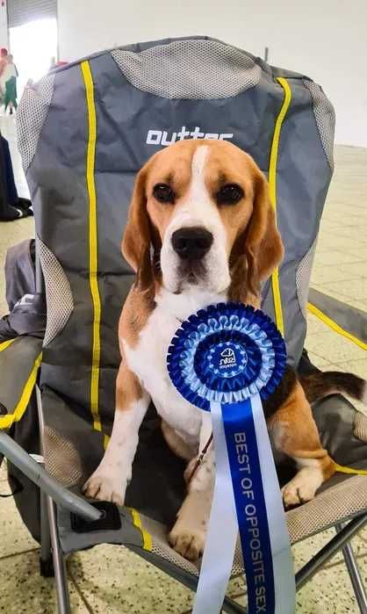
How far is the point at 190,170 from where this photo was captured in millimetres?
885

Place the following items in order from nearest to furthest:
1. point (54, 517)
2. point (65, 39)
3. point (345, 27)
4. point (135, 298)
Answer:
point (54, 517)
point (135, 298)
point (345, 27)
point (65, 39)

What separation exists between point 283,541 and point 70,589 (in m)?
0.59

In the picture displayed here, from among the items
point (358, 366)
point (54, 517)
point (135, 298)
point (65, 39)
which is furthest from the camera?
point (65, 39)

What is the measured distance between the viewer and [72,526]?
2.53ft

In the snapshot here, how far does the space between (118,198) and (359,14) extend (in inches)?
309

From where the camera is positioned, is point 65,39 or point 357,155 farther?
point 65,39

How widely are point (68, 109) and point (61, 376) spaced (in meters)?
0.44

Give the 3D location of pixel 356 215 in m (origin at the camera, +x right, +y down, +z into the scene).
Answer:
(1.24, -0.65, 4.69)

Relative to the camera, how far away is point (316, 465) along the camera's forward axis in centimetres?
101

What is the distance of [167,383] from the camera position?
0.98m

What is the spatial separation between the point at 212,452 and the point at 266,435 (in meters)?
0.16

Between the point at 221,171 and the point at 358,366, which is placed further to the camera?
the point at 358,366

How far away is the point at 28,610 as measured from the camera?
1187 millimetres

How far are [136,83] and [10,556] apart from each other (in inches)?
36.6

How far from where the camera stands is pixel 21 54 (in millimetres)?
15586

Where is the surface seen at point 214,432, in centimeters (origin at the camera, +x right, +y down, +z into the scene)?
(4, 16, 85)

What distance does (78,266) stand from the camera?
110 cm

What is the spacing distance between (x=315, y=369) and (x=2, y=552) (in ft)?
2.37

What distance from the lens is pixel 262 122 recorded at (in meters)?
1.10

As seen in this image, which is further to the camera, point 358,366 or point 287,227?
point 358,366

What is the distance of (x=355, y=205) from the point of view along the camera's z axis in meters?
5.10

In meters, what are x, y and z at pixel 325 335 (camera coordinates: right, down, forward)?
(0.51, 0.10, 2.38)
